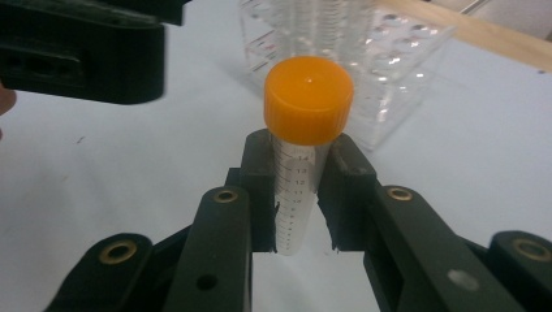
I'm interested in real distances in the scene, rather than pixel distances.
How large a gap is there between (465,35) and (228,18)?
30.3 centimetres

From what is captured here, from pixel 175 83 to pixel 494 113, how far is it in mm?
303

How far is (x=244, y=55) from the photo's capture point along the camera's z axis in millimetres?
320

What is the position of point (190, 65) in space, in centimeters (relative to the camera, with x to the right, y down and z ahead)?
(-9.4, -10.0, 31.4)

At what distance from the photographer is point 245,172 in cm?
7.6

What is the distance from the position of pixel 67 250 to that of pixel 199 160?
11.0 cm

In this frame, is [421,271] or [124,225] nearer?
[421,271]

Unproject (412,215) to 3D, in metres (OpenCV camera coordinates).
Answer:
(0.032, 0.014, 0.066)

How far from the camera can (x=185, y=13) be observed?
0.38 metres

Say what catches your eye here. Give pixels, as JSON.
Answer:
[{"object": "tube", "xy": [300, 195]}]

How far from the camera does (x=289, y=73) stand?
0.193ft

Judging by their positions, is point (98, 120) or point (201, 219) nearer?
point (201, 219)

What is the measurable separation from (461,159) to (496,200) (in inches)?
1.50

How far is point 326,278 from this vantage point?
17.5cm

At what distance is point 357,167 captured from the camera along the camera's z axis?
7.7cm

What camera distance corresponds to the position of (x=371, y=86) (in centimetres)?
18.9

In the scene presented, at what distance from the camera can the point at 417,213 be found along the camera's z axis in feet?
0.22

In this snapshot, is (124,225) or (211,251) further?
(124,225)
